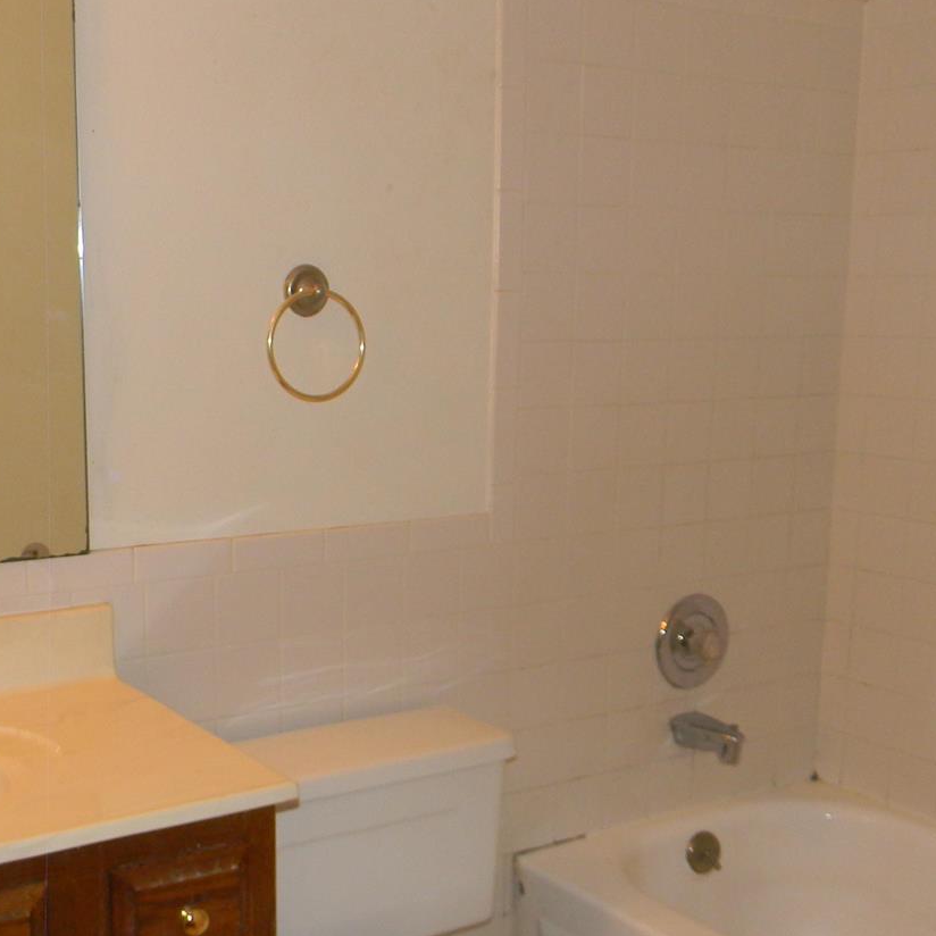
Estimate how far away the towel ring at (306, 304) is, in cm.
212.0
